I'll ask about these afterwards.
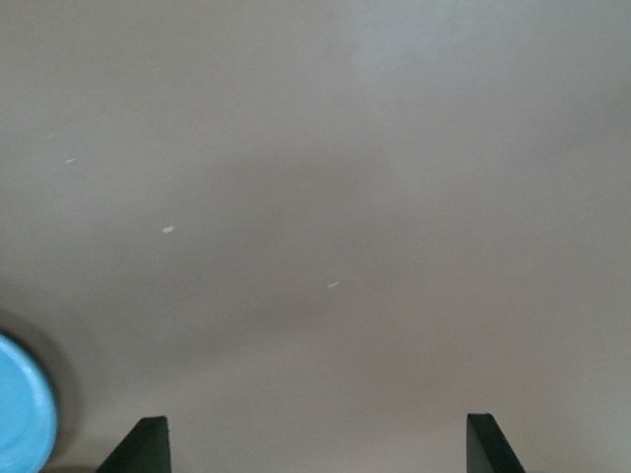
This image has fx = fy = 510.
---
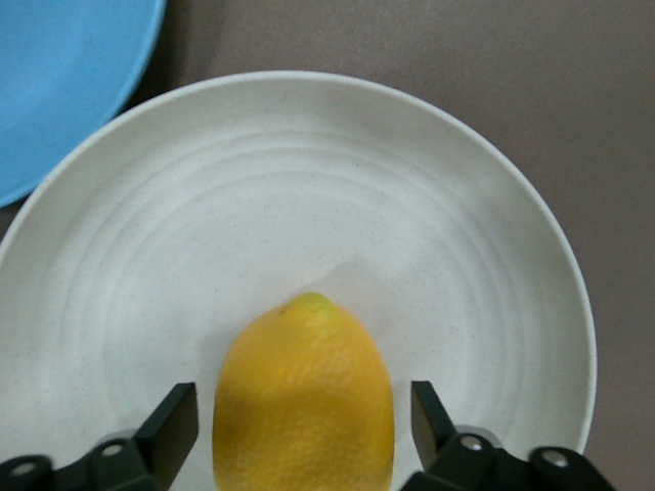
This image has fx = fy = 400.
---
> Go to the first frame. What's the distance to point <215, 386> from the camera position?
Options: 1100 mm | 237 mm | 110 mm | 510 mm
510 mm
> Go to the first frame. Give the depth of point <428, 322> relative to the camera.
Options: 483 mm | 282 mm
483 mm
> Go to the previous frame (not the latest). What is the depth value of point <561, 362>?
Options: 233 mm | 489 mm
489 mm
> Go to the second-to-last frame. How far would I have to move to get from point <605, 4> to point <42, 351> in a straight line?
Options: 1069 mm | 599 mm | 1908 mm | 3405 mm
599 mm
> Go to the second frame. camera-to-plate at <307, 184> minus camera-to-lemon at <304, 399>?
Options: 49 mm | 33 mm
33 mm
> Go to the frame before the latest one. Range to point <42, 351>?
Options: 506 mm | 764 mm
506 mm
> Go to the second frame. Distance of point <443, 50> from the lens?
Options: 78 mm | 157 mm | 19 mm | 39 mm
157 mm
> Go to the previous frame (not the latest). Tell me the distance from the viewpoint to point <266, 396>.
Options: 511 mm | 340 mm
511 mm
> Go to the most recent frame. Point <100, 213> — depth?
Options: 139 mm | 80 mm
139 mm
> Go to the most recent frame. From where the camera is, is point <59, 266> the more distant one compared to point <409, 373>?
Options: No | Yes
No
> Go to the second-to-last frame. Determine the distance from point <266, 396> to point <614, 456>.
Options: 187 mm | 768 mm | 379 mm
379 mm
